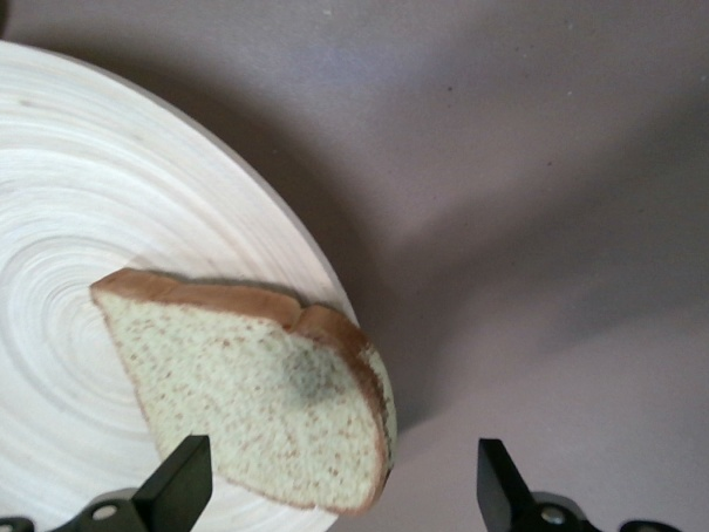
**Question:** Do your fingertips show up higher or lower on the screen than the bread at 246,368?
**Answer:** In the picture, the fingertips appear lower than the bread at 246,368.

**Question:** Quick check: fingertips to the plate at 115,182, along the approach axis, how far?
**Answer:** Estimated 4cm.

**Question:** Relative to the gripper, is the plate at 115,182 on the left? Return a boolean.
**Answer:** true

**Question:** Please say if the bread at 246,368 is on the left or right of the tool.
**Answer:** Left.

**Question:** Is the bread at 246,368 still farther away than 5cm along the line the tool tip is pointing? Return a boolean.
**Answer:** false

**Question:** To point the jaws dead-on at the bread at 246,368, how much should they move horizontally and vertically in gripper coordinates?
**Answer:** Move 4cm left and 2cm up.

